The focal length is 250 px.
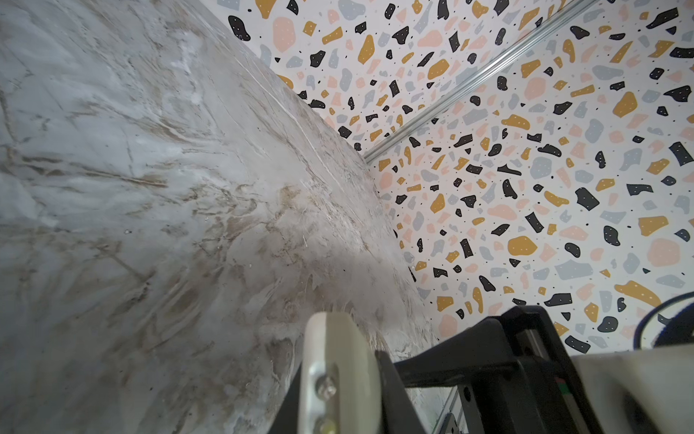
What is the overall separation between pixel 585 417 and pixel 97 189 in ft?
0.98

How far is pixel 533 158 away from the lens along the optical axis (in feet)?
2.39

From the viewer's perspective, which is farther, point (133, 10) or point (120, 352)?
point (133, 10)

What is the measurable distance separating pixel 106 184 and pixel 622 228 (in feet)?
3.12

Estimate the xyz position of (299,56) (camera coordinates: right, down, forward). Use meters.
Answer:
(-0.112, -0.350, 0.593)

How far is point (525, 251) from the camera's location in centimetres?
69.2

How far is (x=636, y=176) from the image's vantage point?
62.3 cm

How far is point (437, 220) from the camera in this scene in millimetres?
816

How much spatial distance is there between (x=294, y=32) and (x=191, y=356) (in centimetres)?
60.0

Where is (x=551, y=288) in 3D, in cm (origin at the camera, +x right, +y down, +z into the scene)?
(53.4, 17.5, 64.9)

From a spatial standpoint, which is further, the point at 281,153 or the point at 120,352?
the point at 281,153

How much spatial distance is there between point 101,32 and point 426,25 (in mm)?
650

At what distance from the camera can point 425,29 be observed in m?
0.64

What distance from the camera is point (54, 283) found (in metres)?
0.13

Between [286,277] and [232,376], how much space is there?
0.11m

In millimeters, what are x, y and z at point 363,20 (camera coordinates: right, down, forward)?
(37, -414, 576)

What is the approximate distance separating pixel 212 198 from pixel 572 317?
0.83 m

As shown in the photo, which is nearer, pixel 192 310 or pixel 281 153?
pixel 192 310

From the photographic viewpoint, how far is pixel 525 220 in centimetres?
70.8

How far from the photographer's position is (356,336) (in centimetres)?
6.8

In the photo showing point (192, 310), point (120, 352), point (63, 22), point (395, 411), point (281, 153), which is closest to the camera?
point (395, 411)

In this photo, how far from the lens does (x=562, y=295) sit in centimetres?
63.6

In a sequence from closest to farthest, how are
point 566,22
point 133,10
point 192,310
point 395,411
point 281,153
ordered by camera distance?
point 395,411 → point 192,310 → point 133,10 → point 281,153 → point 566,22
